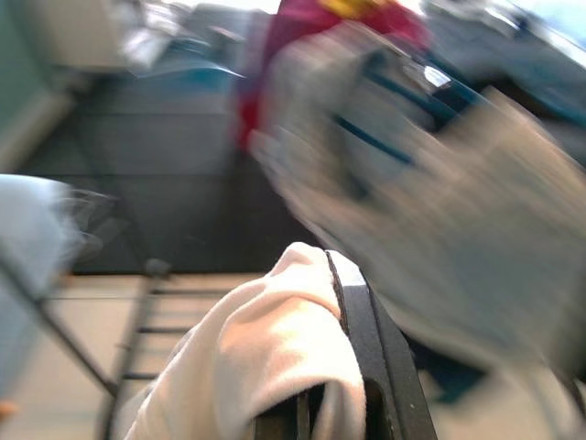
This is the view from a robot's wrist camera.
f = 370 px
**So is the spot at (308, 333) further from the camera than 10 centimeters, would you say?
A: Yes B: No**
B

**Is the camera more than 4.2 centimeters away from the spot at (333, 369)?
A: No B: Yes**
B

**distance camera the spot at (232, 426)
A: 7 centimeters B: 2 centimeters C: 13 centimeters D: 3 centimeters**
A

